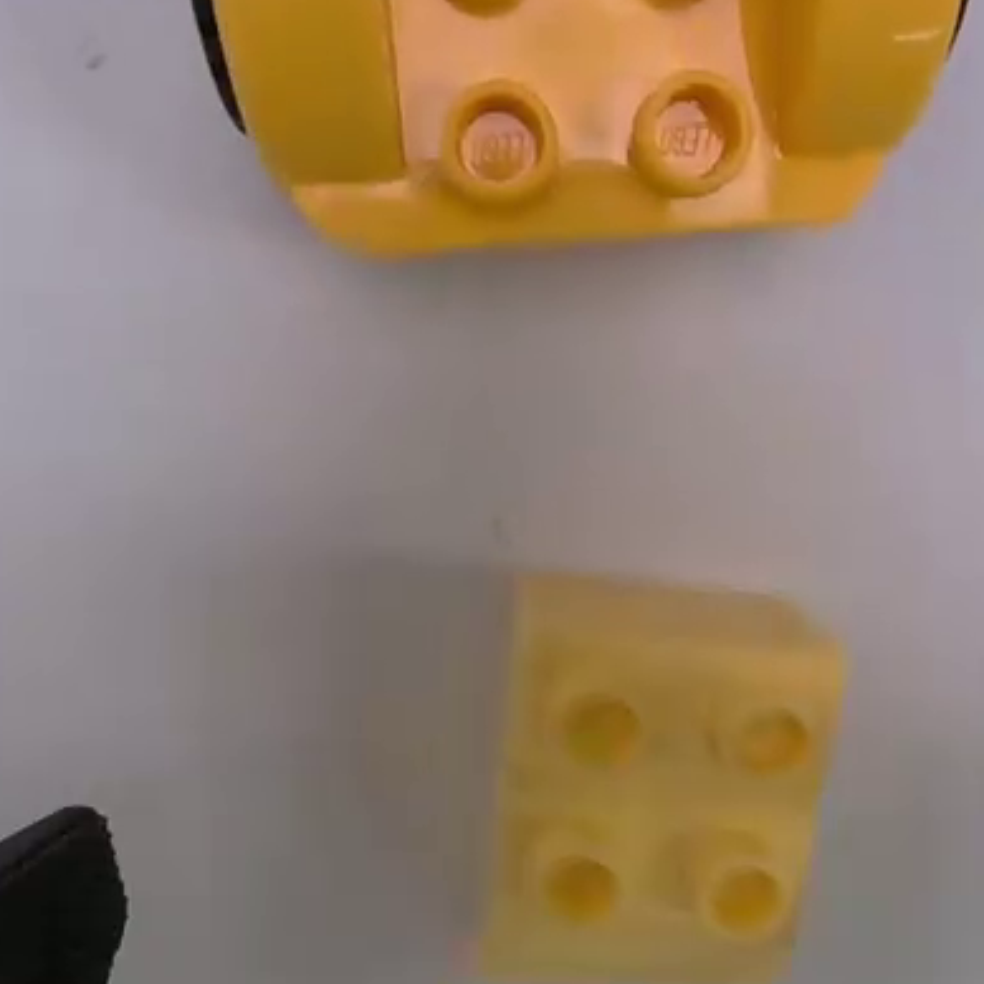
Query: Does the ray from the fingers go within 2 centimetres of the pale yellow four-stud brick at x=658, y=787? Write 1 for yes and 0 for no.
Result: 1
